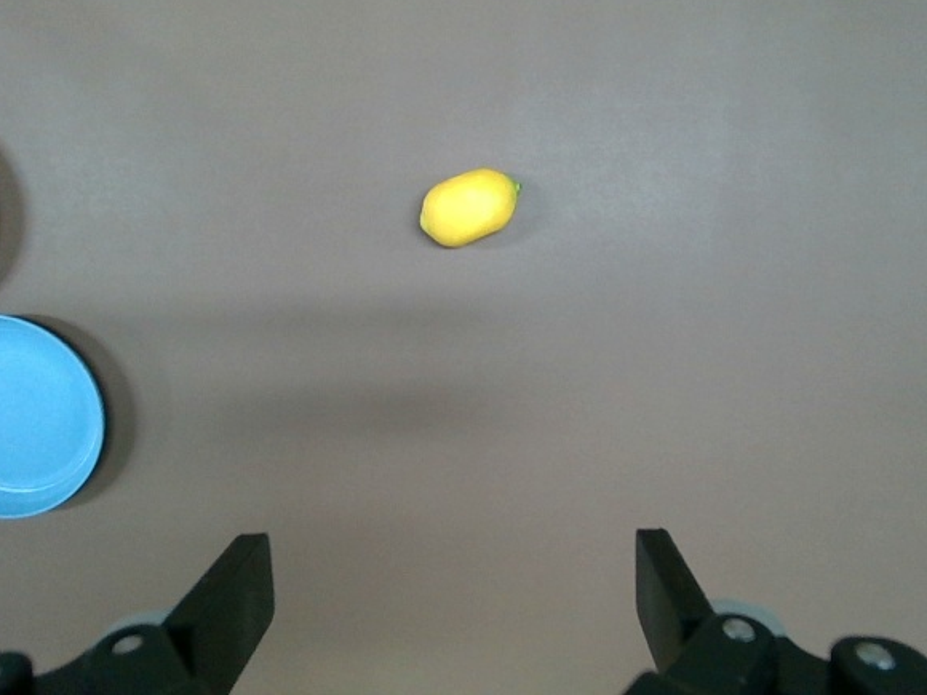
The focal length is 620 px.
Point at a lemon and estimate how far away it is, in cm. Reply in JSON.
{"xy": [465, 208], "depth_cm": 52.1}
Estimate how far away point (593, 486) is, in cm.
60.6
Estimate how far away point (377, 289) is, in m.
0.584
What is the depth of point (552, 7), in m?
0.545
